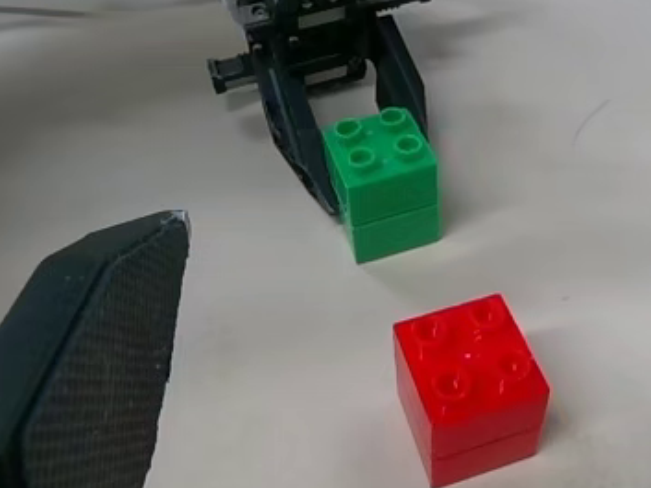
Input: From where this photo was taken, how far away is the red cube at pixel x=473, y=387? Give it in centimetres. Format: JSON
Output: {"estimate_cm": 16.8}
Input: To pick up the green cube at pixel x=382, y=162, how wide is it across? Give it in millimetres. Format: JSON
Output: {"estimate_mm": 31}
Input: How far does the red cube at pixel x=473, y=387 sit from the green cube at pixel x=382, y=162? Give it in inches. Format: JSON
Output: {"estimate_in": 3.1}
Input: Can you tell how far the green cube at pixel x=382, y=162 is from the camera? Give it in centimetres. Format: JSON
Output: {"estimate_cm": 22.6}
